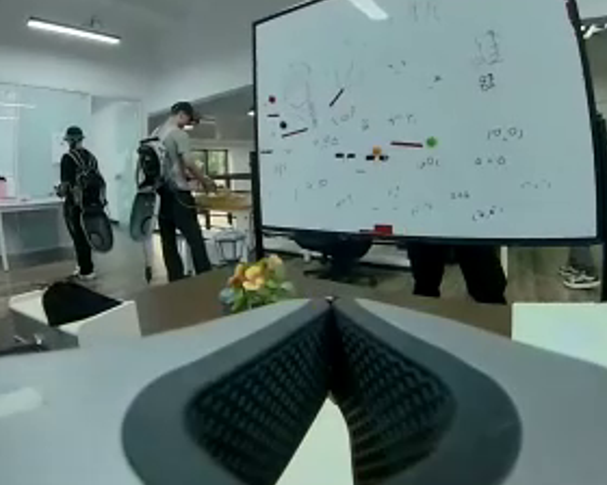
Prompt: point (605, 102) vs point (109, 169), which is further away
Response: point (109, 169)

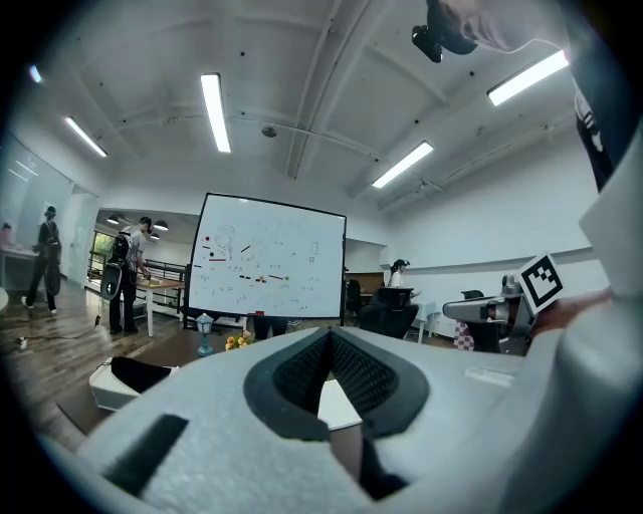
Prompt: point (300, 219) vs point (417, 337), which is further away
Response: point (417, 337)

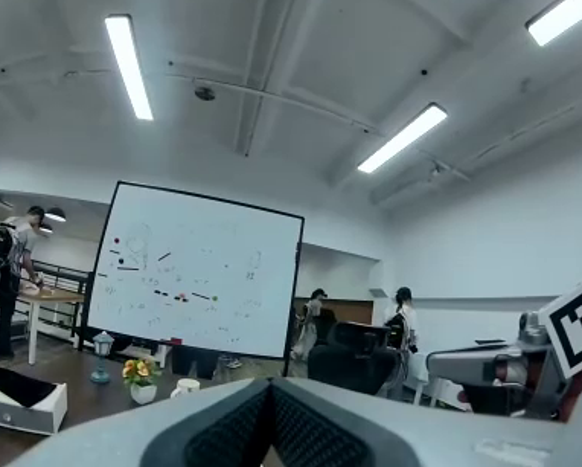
Prompt: point (303, 74) vs point (338, 377), which is further away
Response: point (303, 74)

